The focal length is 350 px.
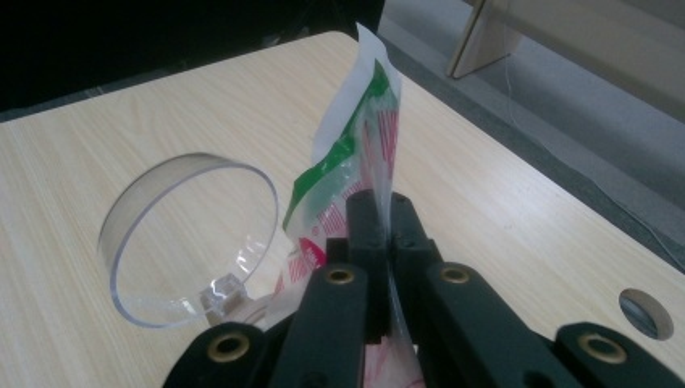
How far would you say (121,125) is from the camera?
0.377 metres

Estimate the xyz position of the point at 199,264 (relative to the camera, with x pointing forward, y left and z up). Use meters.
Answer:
(0.296, 0.120, -0.059)

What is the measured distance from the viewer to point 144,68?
2.195ft

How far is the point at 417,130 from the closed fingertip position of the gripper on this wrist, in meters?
0.358

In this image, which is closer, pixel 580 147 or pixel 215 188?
pixel 215 188

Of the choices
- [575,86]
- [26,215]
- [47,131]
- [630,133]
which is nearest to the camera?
[26,215]

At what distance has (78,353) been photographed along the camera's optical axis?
243mm

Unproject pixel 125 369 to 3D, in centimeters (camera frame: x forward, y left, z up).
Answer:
(24.1, 15.0, -12.1)

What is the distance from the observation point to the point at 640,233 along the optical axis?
4.265 feet

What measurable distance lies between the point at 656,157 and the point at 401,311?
2.093 m

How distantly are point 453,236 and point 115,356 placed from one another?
30.1 cm

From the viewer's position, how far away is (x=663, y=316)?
1.097 ft

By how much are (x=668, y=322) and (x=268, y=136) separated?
439mm

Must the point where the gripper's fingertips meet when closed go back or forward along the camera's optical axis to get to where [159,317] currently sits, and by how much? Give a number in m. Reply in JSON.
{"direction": "forward", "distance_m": 0.034}

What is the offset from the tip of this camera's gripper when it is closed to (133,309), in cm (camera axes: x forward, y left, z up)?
(2.1, 8.8, -3.8)

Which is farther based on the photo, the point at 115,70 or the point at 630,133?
the point at 630,133

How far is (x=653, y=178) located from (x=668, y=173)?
0.103 meters

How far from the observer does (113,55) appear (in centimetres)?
61.7

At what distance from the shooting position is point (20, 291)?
0.859 ft

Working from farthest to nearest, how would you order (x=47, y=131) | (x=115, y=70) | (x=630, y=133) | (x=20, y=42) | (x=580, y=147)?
1. (x=630, y=133)
2. (x=580, y=147)
3. (x=115, y=70)
4. (x=20, y=42)
5. (x=47, y=131)

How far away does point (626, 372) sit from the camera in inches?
1.95

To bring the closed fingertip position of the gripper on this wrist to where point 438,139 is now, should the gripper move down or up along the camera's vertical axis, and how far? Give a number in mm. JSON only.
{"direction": "up", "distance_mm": 75}

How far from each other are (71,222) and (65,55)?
426mm

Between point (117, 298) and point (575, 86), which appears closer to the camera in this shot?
point (117, 298)

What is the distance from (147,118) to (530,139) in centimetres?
155.9

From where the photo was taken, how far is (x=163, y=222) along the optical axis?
31.4cm

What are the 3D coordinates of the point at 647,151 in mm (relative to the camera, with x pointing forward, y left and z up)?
(1619, -1418, 199)
